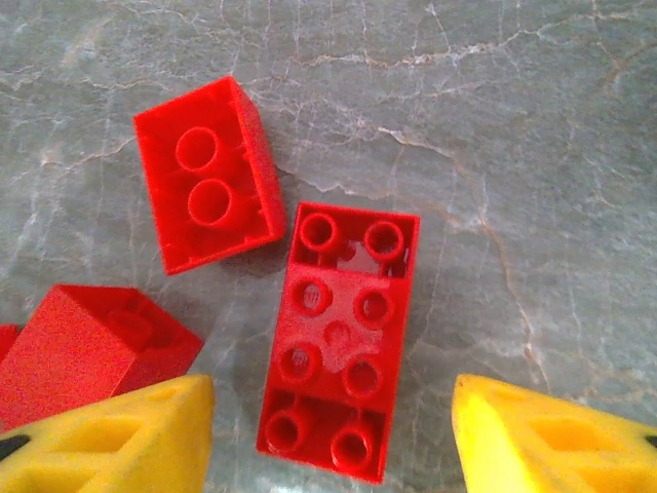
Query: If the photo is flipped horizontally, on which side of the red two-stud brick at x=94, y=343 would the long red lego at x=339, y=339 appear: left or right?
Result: left
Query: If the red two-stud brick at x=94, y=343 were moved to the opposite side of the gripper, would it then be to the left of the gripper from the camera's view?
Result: no
